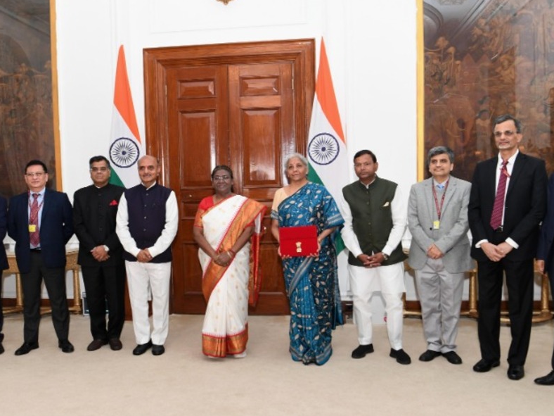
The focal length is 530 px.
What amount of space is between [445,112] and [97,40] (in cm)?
338

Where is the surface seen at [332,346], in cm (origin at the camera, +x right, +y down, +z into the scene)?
(42, 104, 398)

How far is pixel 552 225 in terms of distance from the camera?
3.04 meters

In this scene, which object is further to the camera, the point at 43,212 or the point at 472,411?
the point at 43,212

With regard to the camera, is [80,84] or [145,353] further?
[80,84]

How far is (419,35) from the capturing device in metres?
4.83

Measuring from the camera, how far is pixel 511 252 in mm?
3189

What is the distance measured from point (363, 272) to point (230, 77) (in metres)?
2.37

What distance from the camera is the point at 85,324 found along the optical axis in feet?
15.4

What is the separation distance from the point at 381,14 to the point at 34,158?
3.65m

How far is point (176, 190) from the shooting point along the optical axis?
508 centimetres

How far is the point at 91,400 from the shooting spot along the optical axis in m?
2.96

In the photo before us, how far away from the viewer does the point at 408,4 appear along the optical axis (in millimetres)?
4851

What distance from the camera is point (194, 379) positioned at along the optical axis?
3.29 m

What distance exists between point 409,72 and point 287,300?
2.40m

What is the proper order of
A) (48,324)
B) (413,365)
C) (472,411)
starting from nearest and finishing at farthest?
(472,411)
(413,365)
(48,324)

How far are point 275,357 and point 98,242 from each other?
5.07 ft

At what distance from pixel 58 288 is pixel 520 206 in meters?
3.23

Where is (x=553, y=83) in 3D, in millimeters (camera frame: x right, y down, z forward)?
(2464, -1109, 4774)

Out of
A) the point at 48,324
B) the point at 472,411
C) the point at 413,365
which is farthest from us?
the point at 48,324

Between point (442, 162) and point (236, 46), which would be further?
point (236, 46)

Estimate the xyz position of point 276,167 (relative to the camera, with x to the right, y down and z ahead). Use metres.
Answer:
(0.00, -0.38, 4.98)

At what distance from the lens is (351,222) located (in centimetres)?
373
